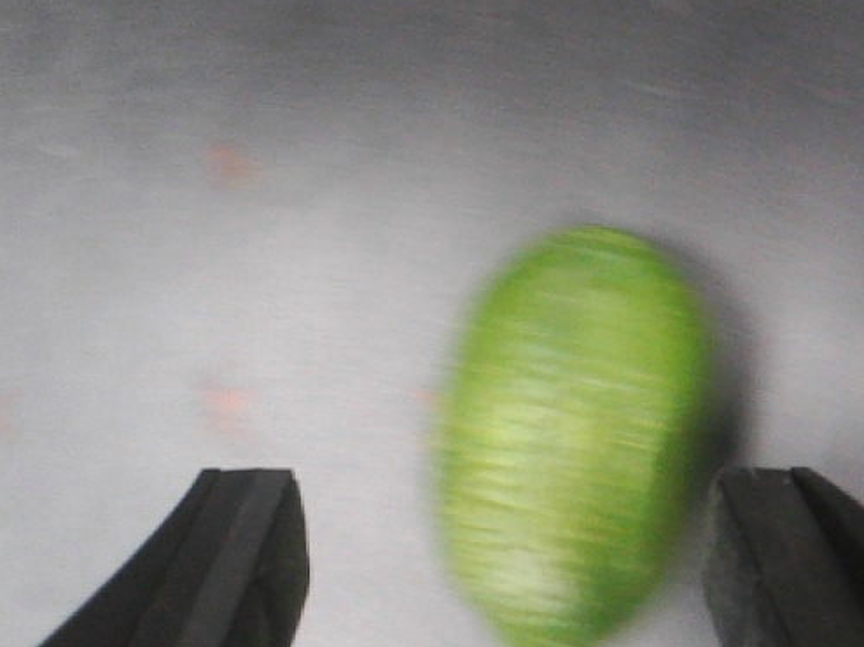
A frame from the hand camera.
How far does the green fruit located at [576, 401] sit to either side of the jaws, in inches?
Right: 0.5 inches

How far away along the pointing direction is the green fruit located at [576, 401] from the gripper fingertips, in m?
0.027 metres

